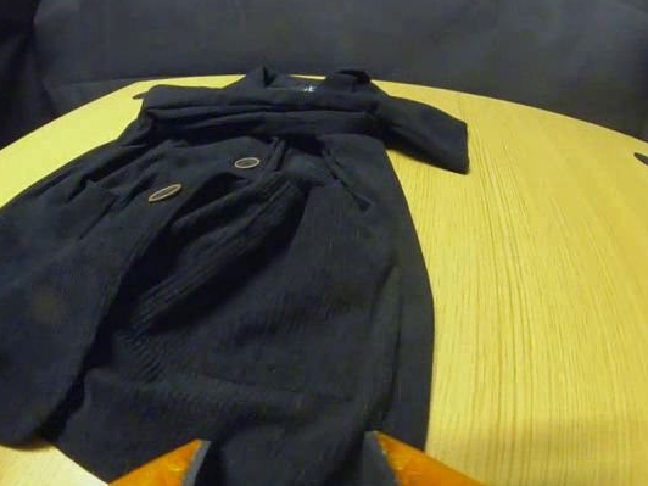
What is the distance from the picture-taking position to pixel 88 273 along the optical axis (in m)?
0.185

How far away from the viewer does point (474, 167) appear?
1.147ft

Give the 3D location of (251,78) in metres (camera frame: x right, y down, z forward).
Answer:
(-0.094, -0.274, 0.533)

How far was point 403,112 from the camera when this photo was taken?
1.183ft

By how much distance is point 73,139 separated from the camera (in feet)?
1.447

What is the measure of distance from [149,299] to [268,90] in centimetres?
27.0

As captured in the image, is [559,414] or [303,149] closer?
[559,414]

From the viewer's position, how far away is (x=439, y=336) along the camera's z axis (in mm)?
183

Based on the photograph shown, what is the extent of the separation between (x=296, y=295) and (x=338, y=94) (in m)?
0.250

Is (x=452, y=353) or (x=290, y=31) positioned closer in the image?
(x=452, y=353)

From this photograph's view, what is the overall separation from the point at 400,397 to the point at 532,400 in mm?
64

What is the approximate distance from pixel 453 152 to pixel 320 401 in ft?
0.947

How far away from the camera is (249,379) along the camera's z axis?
161 mm

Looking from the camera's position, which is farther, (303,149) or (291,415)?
(303,149)

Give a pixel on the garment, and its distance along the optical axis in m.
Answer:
(249,324), 0.179 m

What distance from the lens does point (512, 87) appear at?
2.127ft

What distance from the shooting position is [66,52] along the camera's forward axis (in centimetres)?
87.0

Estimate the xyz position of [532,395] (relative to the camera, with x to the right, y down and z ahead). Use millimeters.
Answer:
(98, 72, 153)
